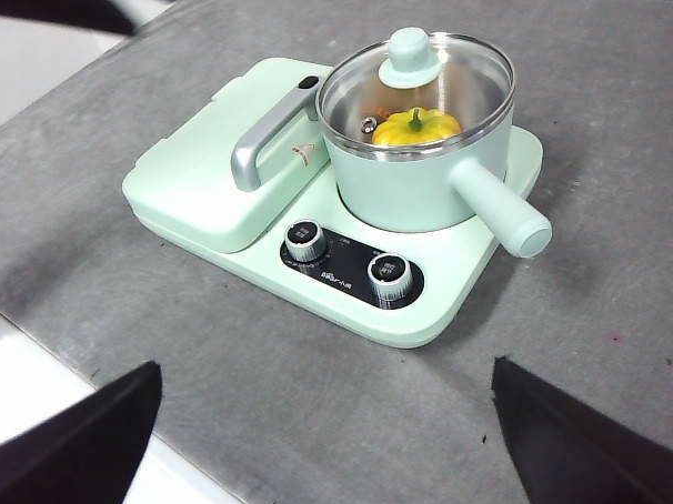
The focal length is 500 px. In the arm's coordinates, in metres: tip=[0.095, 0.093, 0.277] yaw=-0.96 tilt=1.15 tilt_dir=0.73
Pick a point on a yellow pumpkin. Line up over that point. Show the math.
Yellow pumpkin: pixel (415, 127)
Where the gripper would land: below the picture
Gap right in the picture ≈ 0.042 m
Gap up in the picture ≈ 0.308 m
Picture right, in the arm's axes = (cos(yaw), sin(yaw)) = (cos(-0.96), sin(-0.96)) = (0.574, -0.819)
Picture up, in the arm's axes = (-sin(yaw), cos(yaw)) = (0.819, 0.574)
Move = gap right × picture right + gap up × picture up = 0.042 × (0.574, -0.819) + 0.308 × (0.819, 0.574) = (0.276, 0.142) m
New position = tip + move = (0.095, 0.093) + (0.276, 0.142) = (0.371, 0.235) m
Length of the move = √(0.276² + 0.142²) = 0.310 m
Lined up already (within 0.02 m)? 0.310 ≥ 0.02, so no
